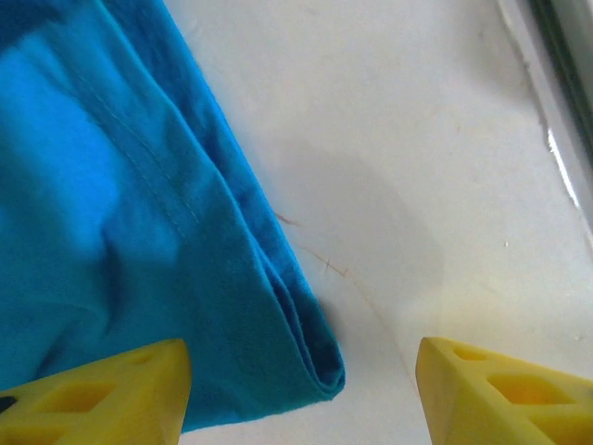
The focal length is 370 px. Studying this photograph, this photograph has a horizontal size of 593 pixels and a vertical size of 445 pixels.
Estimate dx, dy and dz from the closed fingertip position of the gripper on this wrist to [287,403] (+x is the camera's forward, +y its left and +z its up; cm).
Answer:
(1.3, 0.4, -1.8)

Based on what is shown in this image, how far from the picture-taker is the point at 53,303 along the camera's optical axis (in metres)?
0.104

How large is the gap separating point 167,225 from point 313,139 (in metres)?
0.045

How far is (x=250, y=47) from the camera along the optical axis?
0.086m

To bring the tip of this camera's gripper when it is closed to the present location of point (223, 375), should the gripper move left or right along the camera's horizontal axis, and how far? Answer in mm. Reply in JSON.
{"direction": "left", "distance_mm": 23}

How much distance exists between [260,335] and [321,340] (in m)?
0.017

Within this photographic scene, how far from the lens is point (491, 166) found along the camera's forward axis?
8.4cm

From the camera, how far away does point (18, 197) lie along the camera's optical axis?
94 millimetres

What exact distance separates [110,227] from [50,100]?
0.114ft

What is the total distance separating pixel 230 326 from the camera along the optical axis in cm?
10.3

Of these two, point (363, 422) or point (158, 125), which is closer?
point (158, 125)

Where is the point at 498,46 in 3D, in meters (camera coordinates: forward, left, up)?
(0.076, -0.042, 0.037)

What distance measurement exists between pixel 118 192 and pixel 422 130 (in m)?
0.079

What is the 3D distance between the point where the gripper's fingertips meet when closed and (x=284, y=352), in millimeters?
10

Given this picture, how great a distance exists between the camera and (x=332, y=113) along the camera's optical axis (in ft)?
0.285

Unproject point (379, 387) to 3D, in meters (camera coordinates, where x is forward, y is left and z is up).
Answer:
(0.111, -0.025, -0.051)

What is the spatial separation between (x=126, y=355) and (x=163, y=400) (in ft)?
0.043

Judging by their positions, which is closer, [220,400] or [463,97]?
[463,97]

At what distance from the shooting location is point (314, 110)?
88mm

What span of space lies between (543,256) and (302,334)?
0.065m

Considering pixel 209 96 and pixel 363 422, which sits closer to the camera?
pixel 209 96

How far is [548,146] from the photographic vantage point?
0.080 meters

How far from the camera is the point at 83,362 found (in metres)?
0.111

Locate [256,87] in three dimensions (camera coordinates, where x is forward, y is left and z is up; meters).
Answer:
(0.088, 0.010, 0.033)

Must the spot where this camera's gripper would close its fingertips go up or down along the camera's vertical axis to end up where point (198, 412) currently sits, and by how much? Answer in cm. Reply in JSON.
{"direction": "down", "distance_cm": 2.5}
